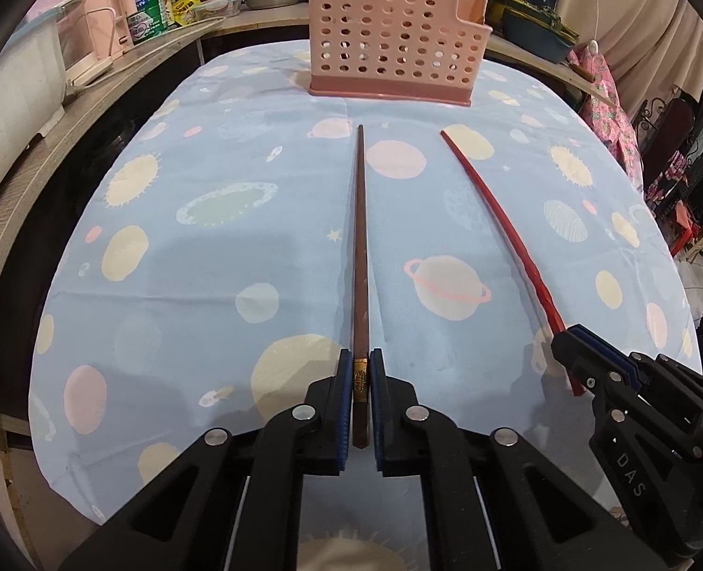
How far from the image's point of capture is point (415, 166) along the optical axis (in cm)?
20.4

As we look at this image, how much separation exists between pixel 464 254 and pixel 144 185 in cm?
26.2

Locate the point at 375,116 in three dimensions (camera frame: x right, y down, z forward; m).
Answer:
(0.021, -0.159, 0.235)

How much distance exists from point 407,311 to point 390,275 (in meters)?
0.023

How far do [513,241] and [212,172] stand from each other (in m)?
0.232

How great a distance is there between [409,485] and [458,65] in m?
0.355

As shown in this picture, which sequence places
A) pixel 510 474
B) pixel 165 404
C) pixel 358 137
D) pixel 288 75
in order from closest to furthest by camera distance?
1. pixel 510 474
2. pixel 165 404
3. pixel 358 137
4. pixel 288 75

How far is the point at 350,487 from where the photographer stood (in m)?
0.109

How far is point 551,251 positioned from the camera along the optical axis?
175 millimetres

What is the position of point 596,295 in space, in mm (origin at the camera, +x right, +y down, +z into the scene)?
(185, 9, 159)

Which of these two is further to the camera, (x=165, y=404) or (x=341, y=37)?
(x=341, y=37)

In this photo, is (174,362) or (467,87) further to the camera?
(467,87)

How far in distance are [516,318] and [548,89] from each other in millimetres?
563

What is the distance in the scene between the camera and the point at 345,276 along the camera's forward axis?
0.523 ft

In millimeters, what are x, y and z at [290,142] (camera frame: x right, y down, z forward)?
(-51, -118, 214)

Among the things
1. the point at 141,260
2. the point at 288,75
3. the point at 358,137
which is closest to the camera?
the point at 141,260

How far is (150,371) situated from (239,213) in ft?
0.379

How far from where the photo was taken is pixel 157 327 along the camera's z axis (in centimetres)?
13.9

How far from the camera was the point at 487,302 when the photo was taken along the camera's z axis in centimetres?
15.5

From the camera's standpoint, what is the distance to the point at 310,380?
0.133 metres

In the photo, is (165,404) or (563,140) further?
(563,140)

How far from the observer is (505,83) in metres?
0.332

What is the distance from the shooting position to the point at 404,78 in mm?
237
